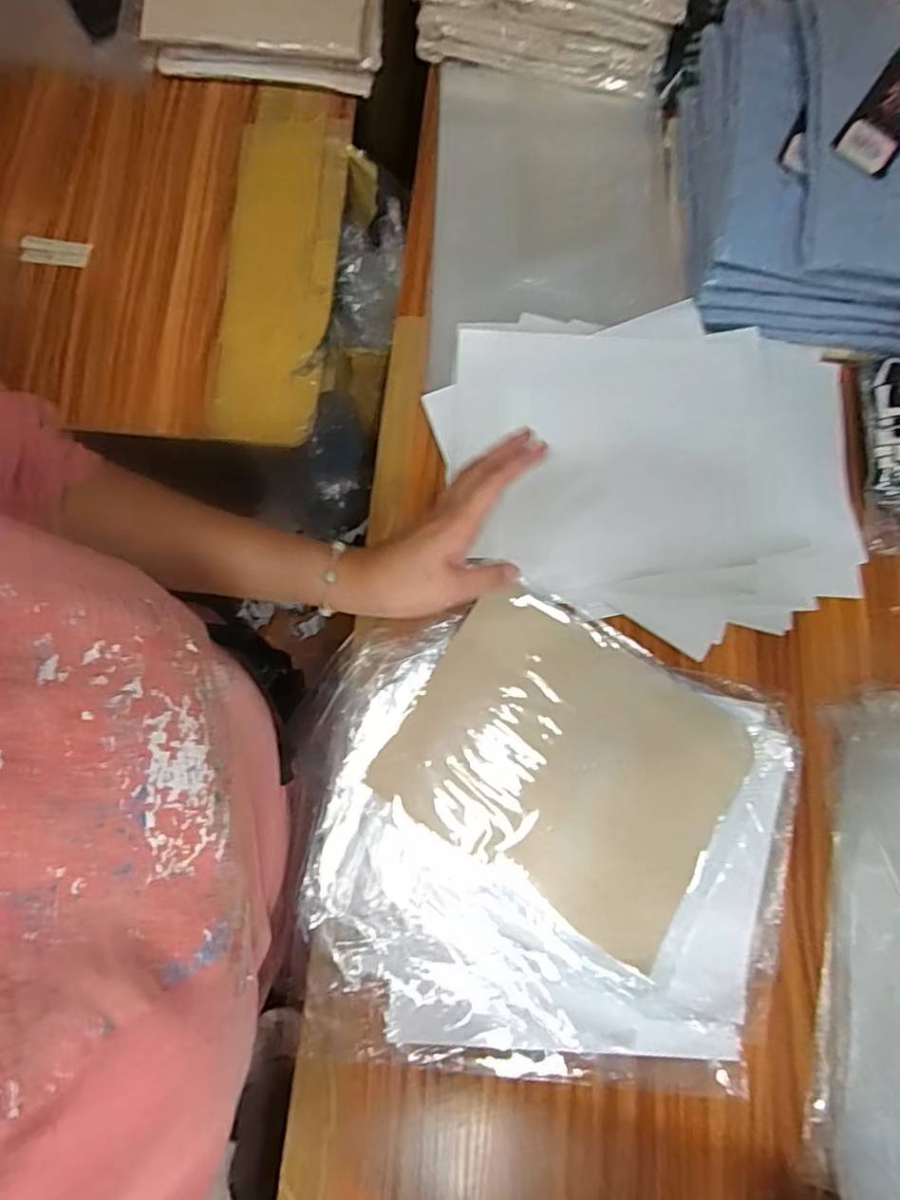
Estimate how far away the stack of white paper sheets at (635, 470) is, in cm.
51.5
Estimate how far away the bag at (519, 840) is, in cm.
45.7
